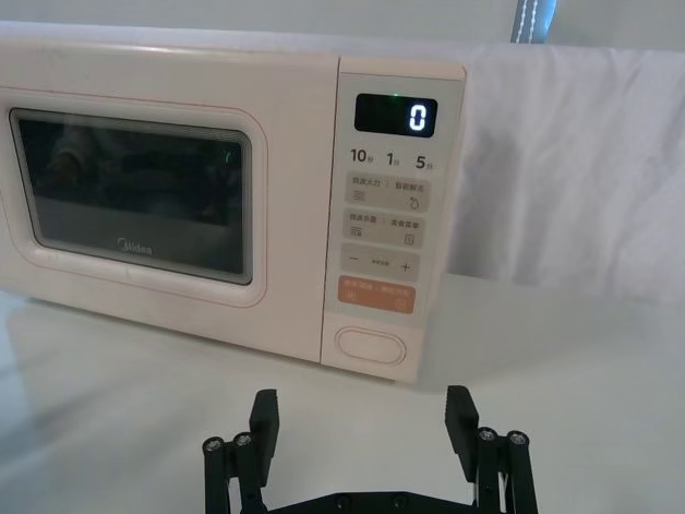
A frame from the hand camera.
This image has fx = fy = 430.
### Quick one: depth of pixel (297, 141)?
0.300 m

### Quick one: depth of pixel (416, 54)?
0.591 m

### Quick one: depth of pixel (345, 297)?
0.333 m

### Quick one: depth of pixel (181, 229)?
0.359 m

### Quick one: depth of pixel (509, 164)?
0.606 m

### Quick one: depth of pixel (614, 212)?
0.595 m

